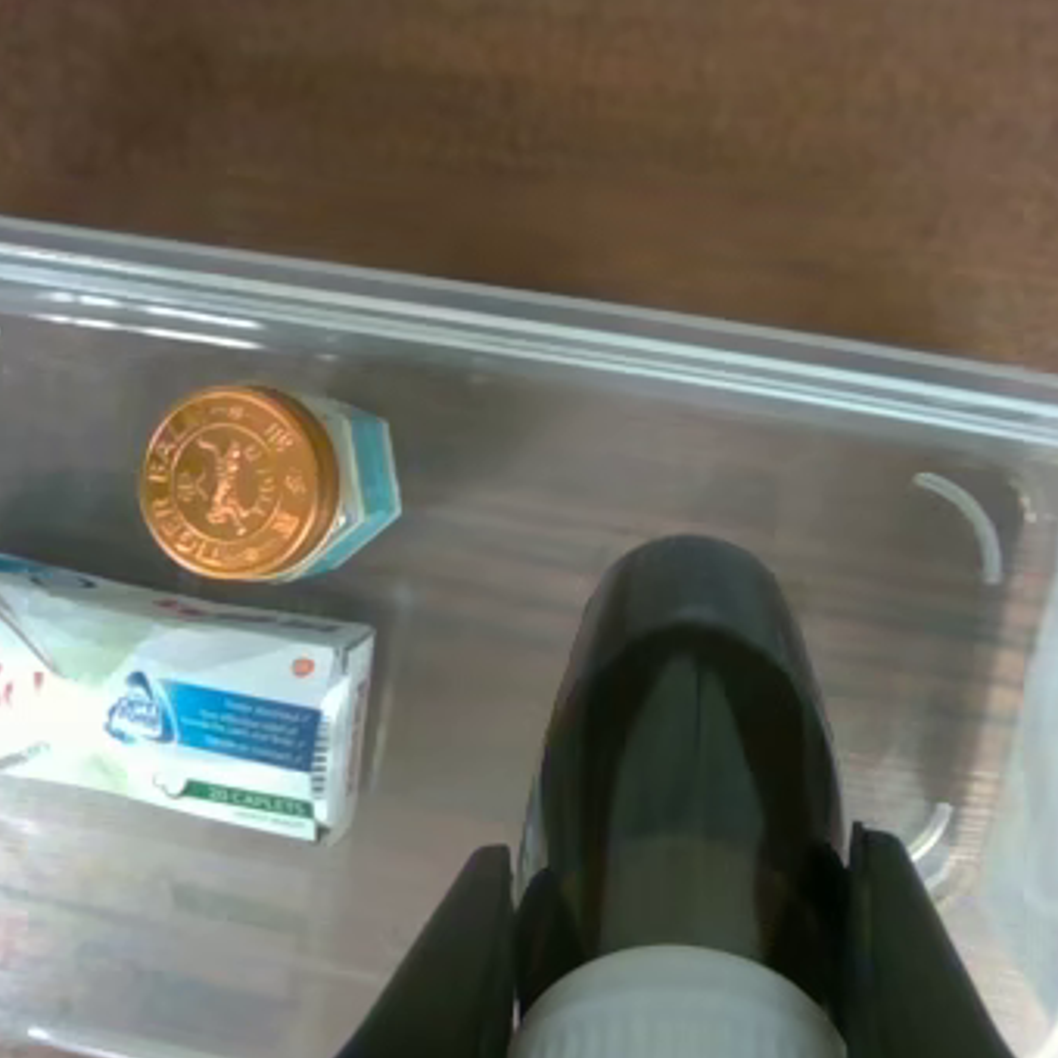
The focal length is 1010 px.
Which image half, right or left, should the arm drop a lid in so it is on the other side from the part of the container at (1043, 539)?
Left

Scanning the photo from its right edge to its left, does the centre come after or before the gold-lidded jar?
Before

